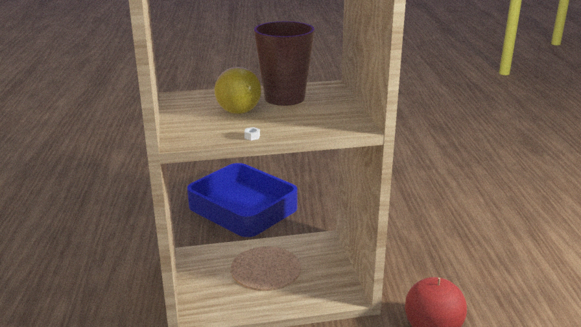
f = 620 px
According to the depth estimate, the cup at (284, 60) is 29.5 inches from the camera.
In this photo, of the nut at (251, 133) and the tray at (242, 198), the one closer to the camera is the nut.
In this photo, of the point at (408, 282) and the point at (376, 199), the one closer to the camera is the point at (376, 199).
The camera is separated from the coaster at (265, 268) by 35.0 inches.
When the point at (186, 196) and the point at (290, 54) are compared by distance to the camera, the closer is the point at (290, 54).
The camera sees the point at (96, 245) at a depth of 38.2 inches.
